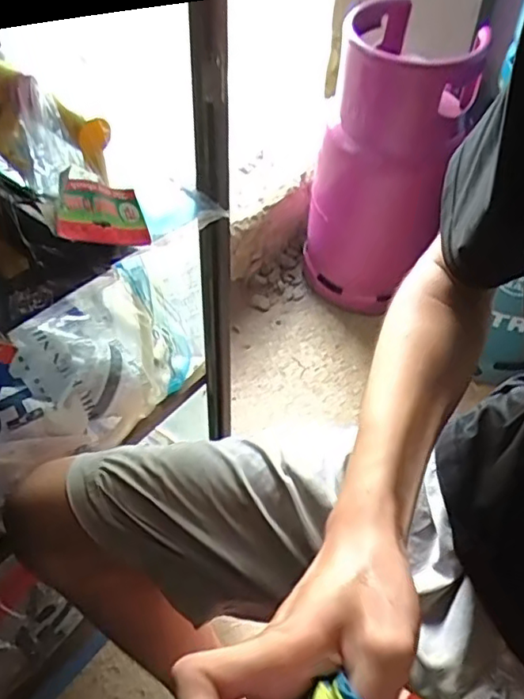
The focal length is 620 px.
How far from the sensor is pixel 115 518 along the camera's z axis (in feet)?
1.63

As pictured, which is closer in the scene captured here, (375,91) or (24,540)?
(24,540)

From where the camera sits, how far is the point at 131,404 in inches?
25.63

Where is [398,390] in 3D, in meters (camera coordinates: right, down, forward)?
(0.085, 0.026, 0.386)

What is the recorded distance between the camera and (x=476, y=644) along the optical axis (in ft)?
1.31

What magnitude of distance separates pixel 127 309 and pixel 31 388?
6.13 inches

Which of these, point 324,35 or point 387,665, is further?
point 324,35

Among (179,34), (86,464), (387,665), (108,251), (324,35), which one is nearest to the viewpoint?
(387,665)

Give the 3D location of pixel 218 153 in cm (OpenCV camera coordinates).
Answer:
(-3.7, -16.8, 53.0)

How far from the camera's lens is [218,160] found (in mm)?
535

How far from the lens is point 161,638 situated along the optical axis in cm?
60.9

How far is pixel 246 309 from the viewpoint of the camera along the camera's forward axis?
56.80 inches

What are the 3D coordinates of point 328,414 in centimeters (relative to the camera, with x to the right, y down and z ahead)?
(13.5, 13.1, 125.0)

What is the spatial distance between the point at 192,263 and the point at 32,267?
0.22 meters

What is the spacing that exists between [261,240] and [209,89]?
1.03 m

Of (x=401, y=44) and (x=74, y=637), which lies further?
(x=401, y=44)

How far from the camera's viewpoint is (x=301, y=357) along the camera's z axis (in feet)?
4.49

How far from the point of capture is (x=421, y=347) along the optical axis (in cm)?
41.2

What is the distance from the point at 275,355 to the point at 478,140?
96.2 centimetres

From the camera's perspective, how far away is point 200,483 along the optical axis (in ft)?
1.65

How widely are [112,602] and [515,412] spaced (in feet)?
1.32

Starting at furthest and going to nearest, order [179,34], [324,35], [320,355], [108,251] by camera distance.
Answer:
1. [324,35]
2. [320,355]
3. [179,34]
4. [108,251]

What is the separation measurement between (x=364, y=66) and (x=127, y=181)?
75.9 centimetres
